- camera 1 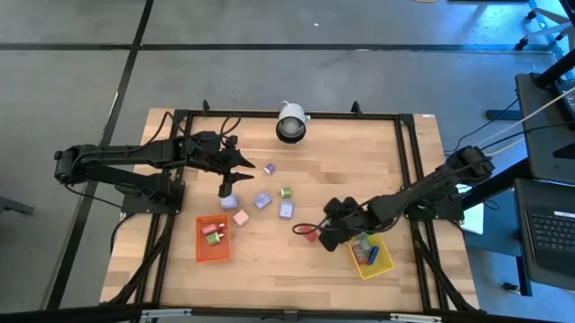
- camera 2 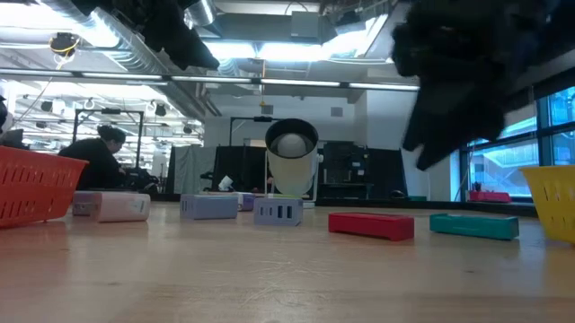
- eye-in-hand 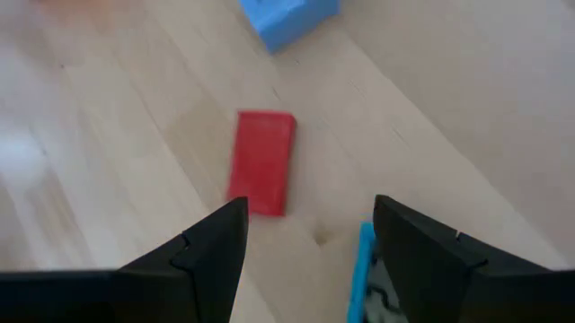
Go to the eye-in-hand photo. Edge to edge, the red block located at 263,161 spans 34 millimetres.
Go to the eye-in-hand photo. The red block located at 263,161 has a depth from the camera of 171 millimetres.
